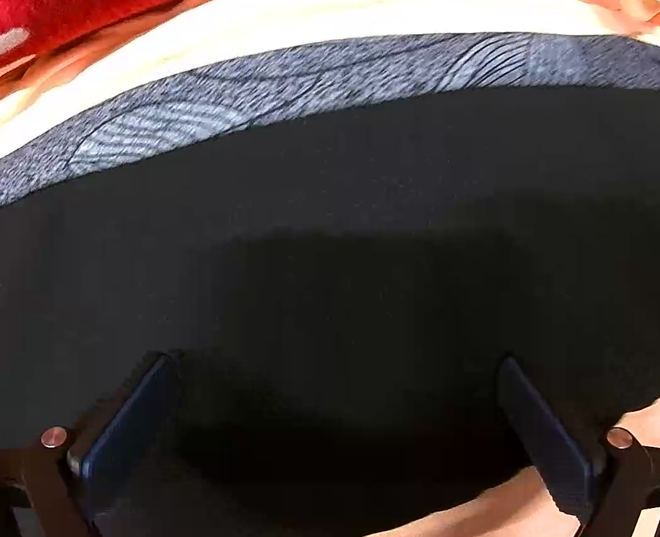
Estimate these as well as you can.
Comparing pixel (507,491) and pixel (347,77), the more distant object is pixel (347,77).
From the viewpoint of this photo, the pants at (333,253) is 143 millimeters away.
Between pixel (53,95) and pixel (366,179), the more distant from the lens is pixel (53,95).
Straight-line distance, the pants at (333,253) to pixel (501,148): 82 millimeters.
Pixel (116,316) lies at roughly 137 millimeters from the camera.
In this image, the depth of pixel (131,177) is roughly 154 millimeters.
